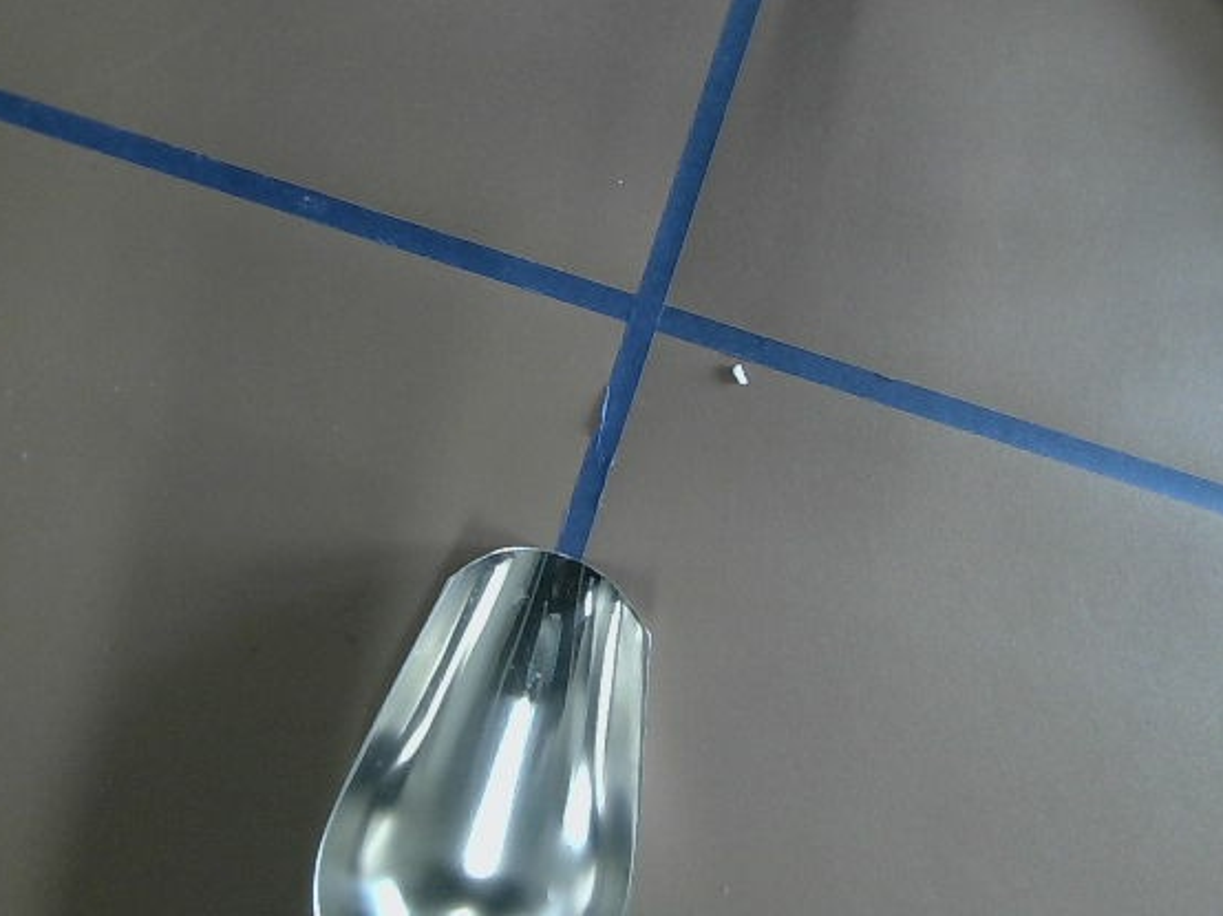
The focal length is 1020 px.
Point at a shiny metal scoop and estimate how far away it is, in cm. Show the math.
Pixel: (488, 800)
Edge pixels: (372, 728), (641, 745)
Span in pixels = √((641 − 372)² + (745 − 728)²) = 270 px
Physical span ≈ 8.8 cm
Depth = focal length × physical span / span in pixels = 1020 × 8.8 / 270 = 33.2 cm
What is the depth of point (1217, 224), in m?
0.37
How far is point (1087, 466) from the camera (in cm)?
36.7
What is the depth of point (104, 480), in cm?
34.2
